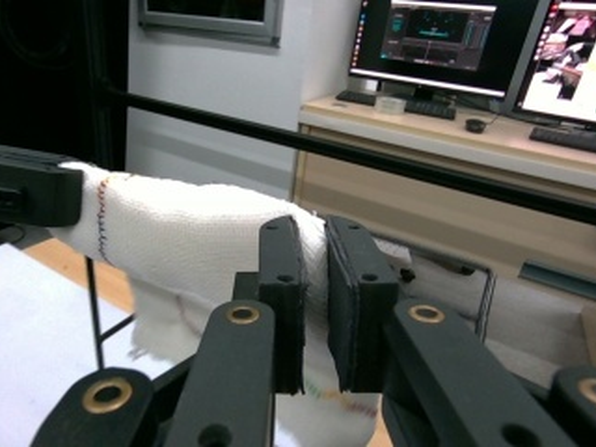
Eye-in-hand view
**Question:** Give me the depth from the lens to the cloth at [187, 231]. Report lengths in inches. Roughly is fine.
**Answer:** Maybe 5 inches.

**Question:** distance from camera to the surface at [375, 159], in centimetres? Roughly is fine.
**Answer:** I'd say 103 centimetres.

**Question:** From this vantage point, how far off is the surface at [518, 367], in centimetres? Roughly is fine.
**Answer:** Around 145 centimetres.

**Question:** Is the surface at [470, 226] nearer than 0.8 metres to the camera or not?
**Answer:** No.

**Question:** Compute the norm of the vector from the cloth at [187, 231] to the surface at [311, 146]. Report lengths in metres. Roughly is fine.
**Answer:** Somewhere around 1.01 metres.

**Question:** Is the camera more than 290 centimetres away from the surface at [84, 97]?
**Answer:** No.

